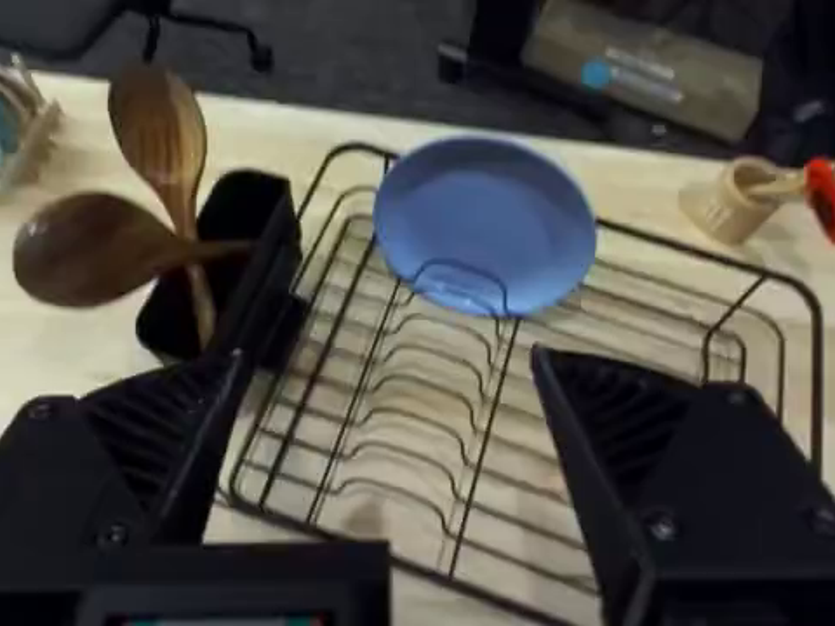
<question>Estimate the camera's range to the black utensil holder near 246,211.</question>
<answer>0.498 m</answer>
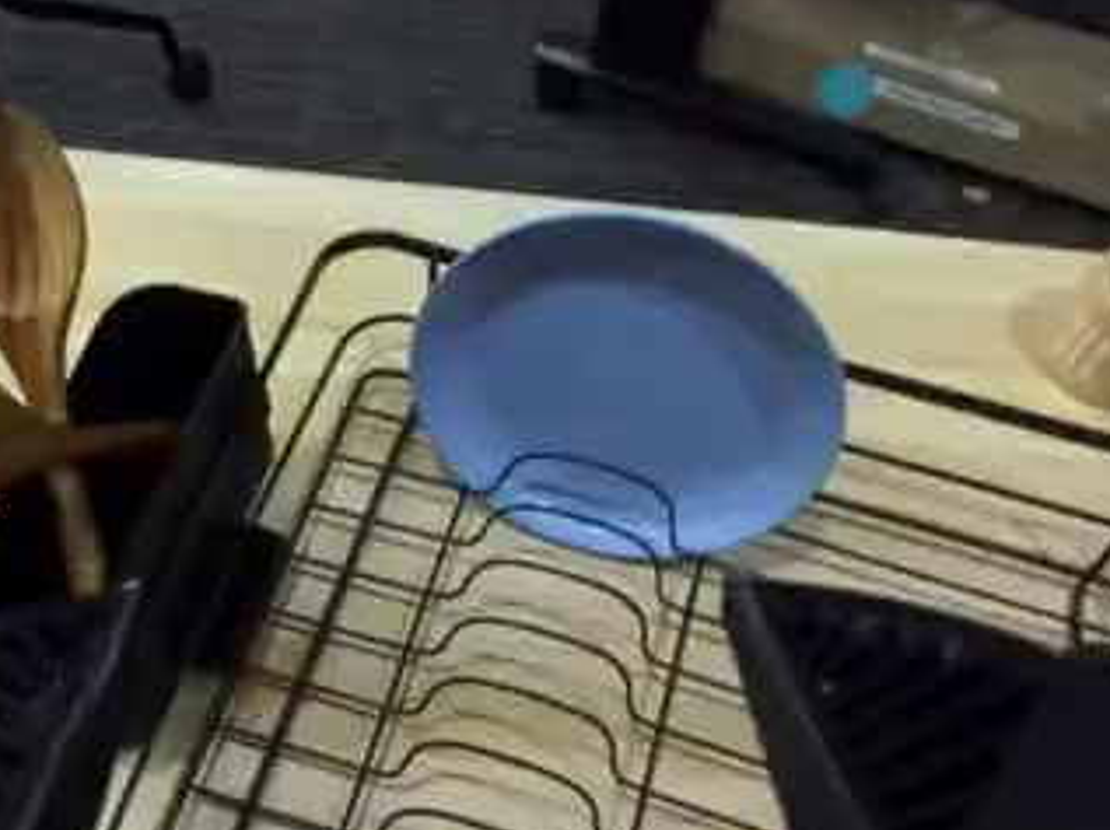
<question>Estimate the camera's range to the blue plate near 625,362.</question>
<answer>0.529 m</answer>
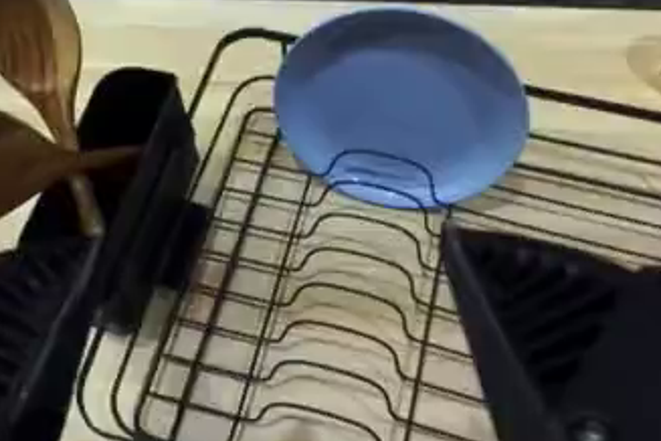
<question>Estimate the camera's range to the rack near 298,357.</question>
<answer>0.522 m</answer>
